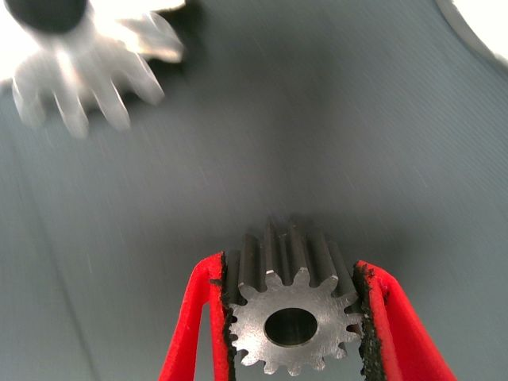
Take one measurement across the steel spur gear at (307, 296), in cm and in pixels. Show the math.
True size ≈ 3.3 cm
Edges: (228, 303), (356, 293)
Size in the image = sqrt((356 - 228)^2 + (303 - 293)^2) = 128 px
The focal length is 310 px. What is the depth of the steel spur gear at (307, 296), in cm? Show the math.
Depth = focal length * true size / size in the image = 310 * 3.3 / 128 = 8.0 cm
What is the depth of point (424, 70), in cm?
9.4
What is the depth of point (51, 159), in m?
0.102
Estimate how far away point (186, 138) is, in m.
0.101
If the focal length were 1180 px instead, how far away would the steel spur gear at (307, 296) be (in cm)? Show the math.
Depth = focal length * true size / size in the image = 1180 * 3.3 / 128 = 30.4 cm
